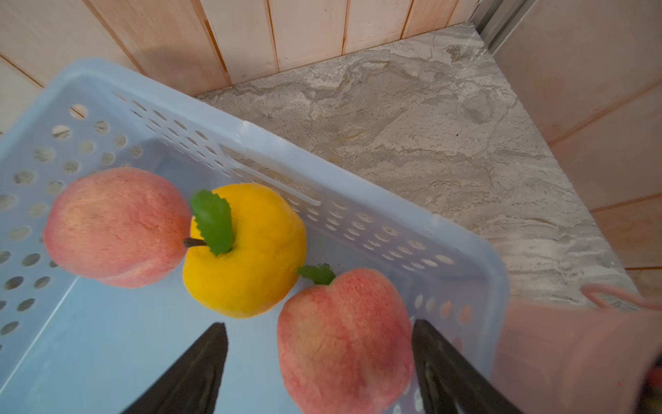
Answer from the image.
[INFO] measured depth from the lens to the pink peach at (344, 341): 0.110 meters
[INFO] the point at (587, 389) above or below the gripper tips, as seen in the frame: below
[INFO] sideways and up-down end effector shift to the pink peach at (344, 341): 0.012 meters to the right, 0.015 meters down
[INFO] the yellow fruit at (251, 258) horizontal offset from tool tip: 0.035 meters to the left
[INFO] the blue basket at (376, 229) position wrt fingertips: 0.033 meters to the right, 0.015 meters up, 0.052 meters forward
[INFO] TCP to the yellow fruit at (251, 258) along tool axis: 0.031 meters
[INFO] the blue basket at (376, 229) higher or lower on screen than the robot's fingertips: higher
